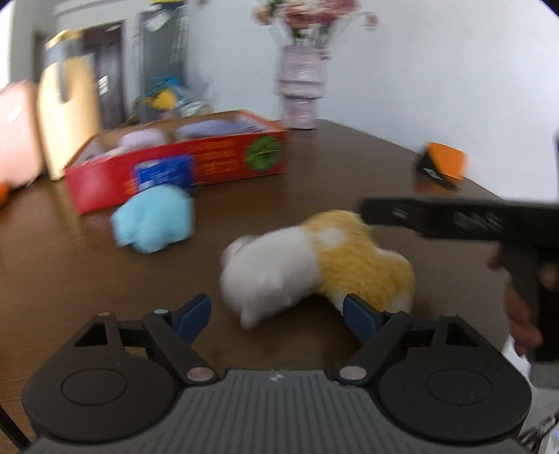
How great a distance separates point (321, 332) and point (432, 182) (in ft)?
1.301

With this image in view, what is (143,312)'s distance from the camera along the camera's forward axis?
0.173 metres

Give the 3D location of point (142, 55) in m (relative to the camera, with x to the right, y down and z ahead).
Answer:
(-1.472, -1.934, 2.044)

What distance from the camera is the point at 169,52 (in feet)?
7.133

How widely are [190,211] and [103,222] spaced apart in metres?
0.114

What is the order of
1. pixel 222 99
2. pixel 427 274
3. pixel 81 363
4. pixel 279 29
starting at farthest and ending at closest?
pixel 222 99
pixel 279 29
pixel 427 274
pixel 81 363

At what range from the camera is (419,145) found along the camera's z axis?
58.2 cm

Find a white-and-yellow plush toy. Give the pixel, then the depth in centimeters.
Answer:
(314, 265), 16.5 centimeters

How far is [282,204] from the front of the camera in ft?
1.042

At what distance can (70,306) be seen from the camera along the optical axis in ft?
0.537

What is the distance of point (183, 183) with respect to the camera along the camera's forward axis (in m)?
0.302

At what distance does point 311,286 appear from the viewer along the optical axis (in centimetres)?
16.6

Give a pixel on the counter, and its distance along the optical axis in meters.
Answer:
[332,167], 0.431 meters

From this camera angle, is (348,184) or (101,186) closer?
(101,186)

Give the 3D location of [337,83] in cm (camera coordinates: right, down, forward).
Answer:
(19.7, -50.2, 75.5)

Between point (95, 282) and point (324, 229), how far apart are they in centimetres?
20.2

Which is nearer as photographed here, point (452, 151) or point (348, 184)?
point (348, 184)

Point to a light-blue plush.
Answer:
(153, 219)

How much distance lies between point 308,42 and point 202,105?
5.150ft

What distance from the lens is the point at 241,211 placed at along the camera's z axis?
0.978ft
